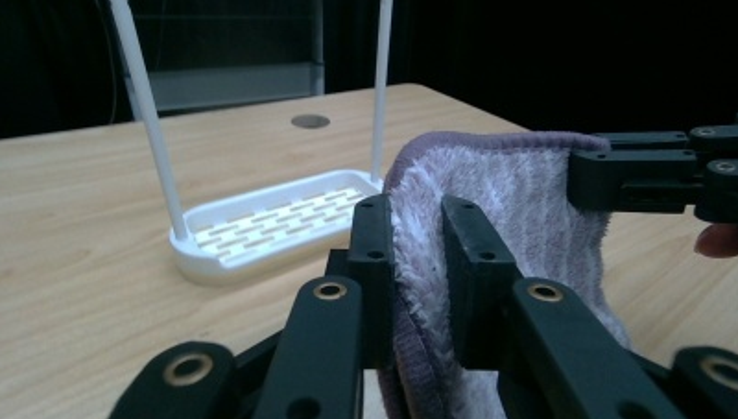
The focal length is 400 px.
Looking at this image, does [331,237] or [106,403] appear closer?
[106,403]

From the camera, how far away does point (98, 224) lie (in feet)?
1.01

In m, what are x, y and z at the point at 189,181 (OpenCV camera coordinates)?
(-0.166, -0.026, 0.371)

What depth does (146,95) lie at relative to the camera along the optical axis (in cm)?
20.8

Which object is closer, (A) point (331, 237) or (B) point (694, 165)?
(B) point (694, 165)

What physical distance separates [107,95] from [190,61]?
0.39 meters

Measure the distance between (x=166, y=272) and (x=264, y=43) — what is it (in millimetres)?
1715

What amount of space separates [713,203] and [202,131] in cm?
46.3

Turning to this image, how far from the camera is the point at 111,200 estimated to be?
1.110 ft

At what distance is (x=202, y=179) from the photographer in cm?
37.5

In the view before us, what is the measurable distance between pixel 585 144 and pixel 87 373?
0.846 ft

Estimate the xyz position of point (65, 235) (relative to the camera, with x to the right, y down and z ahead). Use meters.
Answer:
(-0.223, 0.019, 0.295)

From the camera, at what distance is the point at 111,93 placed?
5.646 feet

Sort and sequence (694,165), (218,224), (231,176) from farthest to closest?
1. (231,176)
2. (218,224)
3. (694,165)

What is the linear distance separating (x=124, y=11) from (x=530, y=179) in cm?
19.5

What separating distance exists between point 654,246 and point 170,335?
14.36 inches

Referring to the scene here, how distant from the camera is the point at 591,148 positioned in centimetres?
15.4

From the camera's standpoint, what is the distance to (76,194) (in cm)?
34.2

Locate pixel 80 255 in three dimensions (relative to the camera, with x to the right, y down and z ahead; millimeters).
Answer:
(-200, 32, 279)

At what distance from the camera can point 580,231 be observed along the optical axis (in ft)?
0.53

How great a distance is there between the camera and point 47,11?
59.46 inches

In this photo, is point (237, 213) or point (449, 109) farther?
point (449, 109)

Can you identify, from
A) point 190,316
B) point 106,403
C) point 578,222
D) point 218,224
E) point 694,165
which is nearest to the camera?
point 694,165
